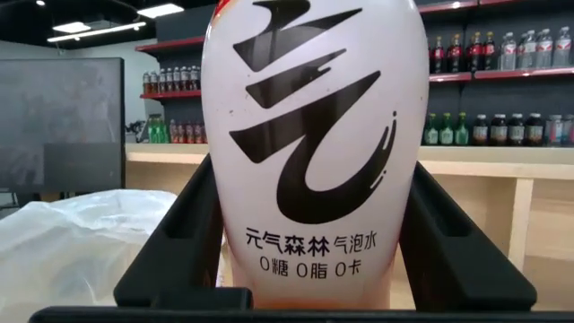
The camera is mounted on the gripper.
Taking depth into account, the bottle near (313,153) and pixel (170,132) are 95.2 inches apart.
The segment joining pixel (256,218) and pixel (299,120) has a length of 1.2 inches.
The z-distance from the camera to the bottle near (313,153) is 2.7 inches.
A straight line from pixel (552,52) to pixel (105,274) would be 82.8 inches long.
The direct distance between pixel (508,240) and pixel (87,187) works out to 29.5 inches.
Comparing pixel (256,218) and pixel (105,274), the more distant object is pixel (105,274).
